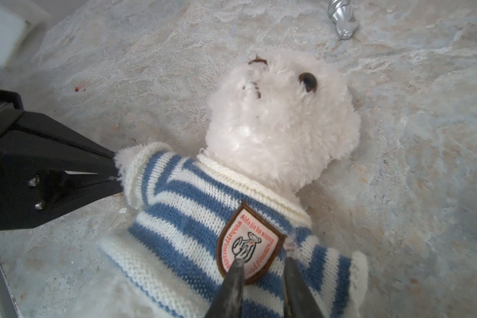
To be aimed dead at the blue-and-white striped knit sweater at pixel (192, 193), I should move in my camera view up.
Judging by eye, the blue-and-white striped knit sweater is 11.9 cm from the camera.
The lateral correction needed for the blue-and-white striped knit sweater is to the left.
